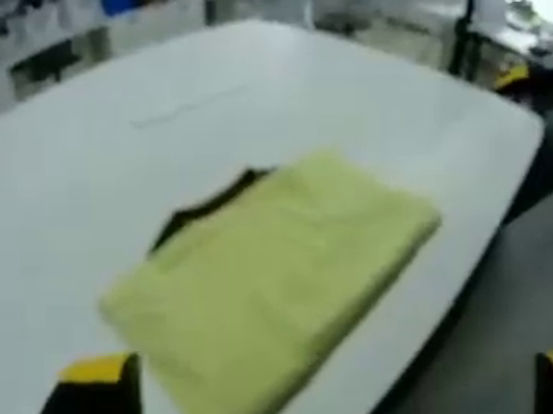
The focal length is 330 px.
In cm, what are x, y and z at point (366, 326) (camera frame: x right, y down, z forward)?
(8.2, 11.3, 29.3)

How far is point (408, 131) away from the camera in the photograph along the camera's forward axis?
0.55 meters

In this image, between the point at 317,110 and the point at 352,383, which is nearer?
the point at 352,383

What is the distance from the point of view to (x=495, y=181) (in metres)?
0.44

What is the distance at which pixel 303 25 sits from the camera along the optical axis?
243.7 cm

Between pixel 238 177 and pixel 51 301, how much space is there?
28.8 cm

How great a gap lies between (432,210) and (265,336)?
0.873 feet

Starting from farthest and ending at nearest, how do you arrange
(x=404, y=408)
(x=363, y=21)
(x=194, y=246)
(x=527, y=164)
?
(x=363, y=21) → (x=527, y=164) → (x=194, y=246) → (x=404, y=408)

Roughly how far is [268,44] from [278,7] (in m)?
1.87

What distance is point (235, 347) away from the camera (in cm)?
27.9

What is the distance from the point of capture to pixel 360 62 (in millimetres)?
835

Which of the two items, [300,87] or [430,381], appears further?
[300,87]

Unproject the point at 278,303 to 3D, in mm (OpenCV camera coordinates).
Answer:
(0, 92, 314)

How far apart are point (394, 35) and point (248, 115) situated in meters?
3.95

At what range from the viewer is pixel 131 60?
3.108ft

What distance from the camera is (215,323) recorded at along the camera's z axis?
0.30 meters

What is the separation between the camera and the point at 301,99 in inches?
25.46
